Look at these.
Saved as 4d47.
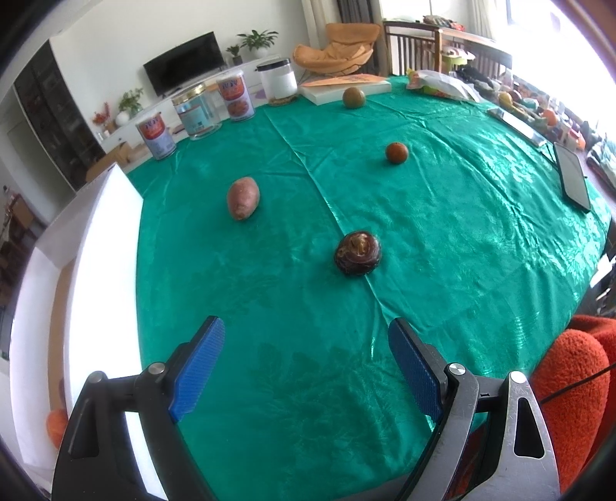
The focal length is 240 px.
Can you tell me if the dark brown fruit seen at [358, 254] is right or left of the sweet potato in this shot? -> Right.
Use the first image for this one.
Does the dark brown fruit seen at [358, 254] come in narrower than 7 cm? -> Yes.
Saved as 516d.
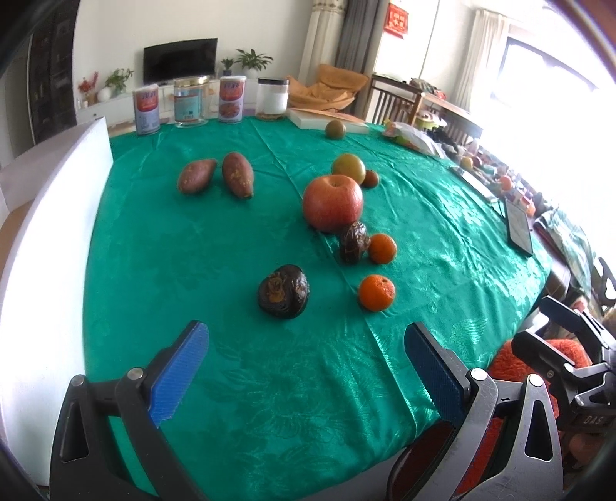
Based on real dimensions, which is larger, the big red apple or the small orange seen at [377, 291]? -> The big red apple.
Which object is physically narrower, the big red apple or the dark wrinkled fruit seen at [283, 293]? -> The dark wrinkled fruit.
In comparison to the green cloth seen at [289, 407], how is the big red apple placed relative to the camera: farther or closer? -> Farther.
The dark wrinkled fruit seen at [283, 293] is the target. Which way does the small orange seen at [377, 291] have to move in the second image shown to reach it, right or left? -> Left.
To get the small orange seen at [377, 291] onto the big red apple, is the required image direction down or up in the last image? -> Up.
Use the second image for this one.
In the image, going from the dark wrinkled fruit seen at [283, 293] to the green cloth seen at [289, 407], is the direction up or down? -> Down.
